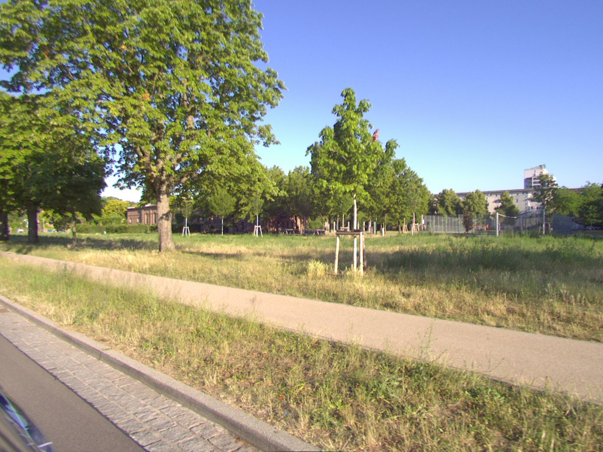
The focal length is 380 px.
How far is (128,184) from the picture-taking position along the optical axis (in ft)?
60.1

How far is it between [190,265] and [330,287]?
6.37m

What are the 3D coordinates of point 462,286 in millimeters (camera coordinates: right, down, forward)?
(3287, 1206, 7561)

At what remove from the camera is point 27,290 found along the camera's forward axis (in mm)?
9282

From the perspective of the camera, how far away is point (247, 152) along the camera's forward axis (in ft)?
47.5

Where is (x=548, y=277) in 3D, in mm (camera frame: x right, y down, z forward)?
(5923, 1197, 8835)

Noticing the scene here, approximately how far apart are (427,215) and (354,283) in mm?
39862

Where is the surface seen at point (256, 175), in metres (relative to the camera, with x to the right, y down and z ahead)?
(-1.58, -1.75, 13.52)

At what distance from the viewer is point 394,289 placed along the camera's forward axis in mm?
7770

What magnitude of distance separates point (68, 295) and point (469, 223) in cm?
5647

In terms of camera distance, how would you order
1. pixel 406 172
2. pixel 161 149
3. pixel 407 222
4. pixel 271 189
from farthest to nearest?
pixel 407 222, pixel 271 189, pixel 161 149, pixel 406 172

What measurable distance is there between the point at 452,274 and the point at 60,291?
9737 millimetres

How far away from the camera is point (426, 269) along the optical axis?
1067 cm

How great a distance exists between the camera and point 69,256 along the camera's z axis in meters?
20.1

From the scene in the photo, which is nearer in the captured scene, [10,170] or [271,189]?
[271,189]

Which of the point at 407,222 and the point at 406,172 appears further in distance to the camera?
the point at 407,222

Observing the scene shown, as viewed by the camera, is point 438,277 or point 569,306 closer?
point 569,306

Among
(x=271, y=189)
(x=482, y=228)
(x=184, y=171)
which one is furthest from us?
(x=482, y=228)

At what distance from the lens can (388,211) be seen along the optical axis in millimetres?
46596

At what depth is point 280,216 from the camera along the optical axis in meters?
69.6

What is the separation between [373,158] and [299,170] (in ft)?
156

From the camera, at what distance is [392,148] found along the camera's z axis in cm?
901

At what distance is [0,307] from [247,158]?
9338mm
